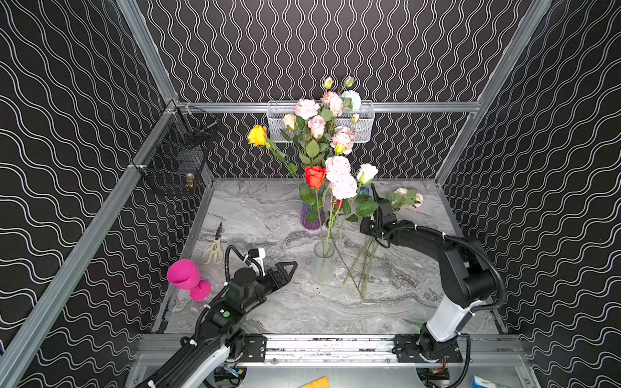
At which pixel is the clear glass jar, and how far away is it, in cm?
(323, 259), 81.5 cm
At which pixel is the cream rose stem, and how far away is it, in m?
(290, 120), 0.809 m
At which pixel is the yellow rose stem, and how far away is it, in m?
(257, 134), 0.777 m
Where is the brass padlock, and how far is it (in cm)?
(190, 177), 82.4 cm
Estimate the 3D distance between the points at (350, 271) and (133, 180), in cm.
76.6
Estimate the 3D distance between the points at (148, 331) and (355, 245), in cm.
80.7
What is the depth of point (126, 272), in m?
0.703
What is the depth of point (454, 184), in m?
1.136
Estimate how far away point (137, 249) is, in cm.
75.1
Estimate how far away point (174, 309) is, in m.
0.837
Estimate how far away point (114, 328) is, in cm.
65.9
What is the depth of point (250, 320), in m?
0.815
